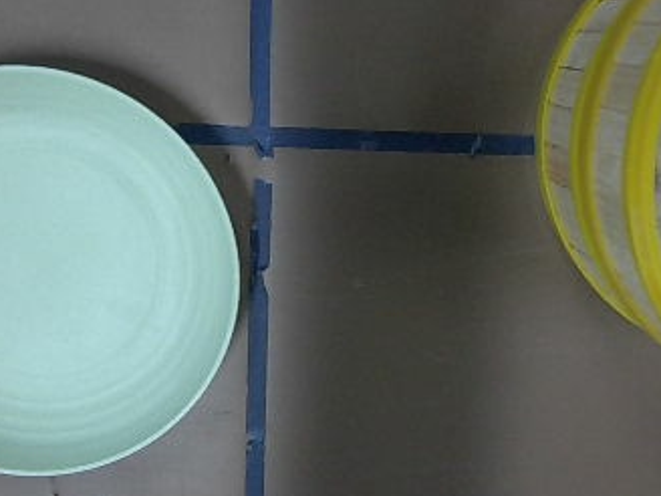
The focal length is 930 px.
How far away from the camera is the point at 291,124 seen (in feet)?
1.508

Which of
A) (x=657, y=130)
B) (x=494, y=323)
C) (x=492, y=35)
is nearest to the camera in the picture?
(x=657, y=130)

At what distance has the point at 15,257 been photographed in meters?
0.466

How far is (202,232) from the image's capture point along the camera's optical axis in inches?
17.91

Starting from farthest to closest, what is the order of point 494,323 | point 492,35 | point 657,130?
point 494,323
point 492,35
point 657,130

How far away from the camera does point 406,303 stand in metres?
0.484

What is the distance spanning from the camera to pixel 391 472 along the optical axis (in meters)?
0.505

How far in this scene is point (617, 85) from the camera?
37.2cm

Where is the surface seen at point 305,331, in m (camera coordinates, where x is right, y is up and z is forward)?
(-0.013, -0.043, 0.485)

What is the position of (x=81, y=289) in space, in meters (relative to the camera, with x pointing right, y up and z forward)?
(-0.125, -0.021, 0.471)

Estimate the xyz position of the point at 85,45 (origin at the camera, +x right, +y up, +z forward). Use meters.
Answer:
(-0.119, 0.098, 0.447)

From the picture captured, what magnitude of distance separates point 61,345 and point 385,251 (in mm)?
172

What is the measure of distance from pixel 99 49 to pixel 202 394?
18.3cm

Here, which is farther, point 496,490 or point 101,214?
point 496,490

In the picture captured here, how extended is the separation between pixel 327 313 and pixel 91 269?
12.1 centimetres

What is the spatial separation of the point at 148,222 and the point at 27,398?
0.364ft

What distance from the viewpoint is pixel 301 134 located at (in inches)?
18.15

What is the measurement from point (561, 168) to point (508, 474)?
0.575ft

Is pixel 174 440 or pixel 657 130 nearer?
pixel 657 130

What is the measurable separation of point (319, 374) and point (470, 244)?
103 millimetres

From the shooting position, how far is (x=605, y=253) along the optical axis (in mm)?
398

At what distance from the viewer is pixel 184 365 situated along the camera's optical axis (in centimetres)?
46.9

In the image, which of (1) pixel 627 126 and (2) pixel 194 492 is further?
(2) pixel 194 492
